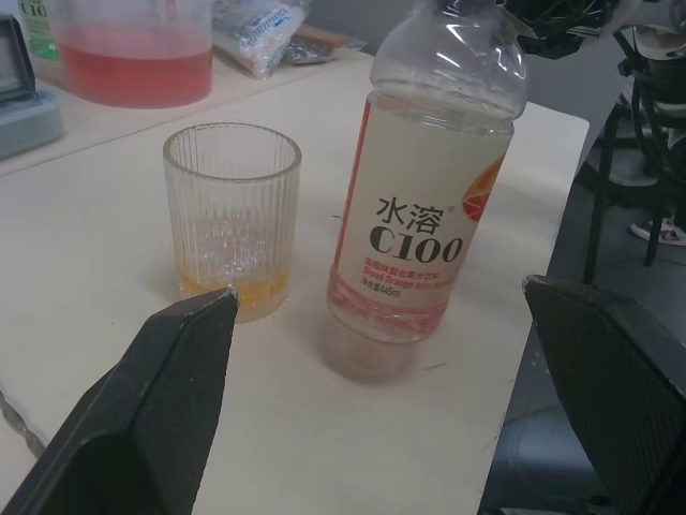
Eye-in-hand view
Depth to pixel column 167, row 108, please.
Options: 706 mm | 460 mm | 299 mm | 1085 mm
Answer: 460 mm
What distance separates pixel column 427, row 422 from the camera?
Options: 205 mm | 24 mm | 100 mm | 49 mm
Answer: 205 mm
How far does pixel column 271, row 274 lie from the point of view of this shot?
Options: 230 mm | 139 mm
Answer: 230 mm
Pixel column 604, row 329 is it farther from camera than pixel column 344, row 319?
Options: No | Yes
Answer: No
